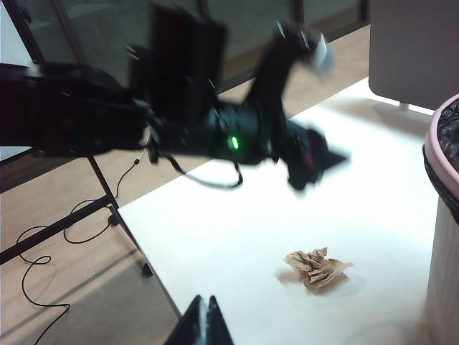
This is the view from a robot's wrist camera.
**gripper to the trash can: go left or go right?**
Right

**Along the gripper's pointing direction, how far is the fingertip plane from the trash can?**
Approximately 17.0 cm

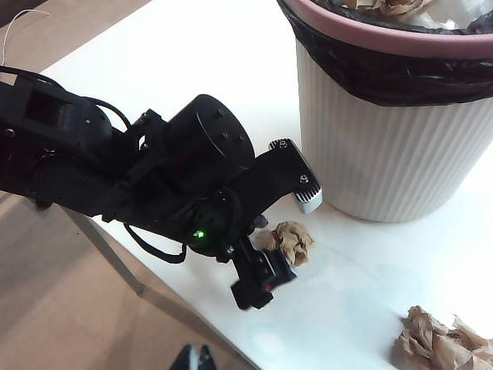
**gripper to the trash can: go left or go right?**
Right

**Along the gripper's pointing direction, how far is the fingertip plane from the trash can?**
Approximately 21.7 cm

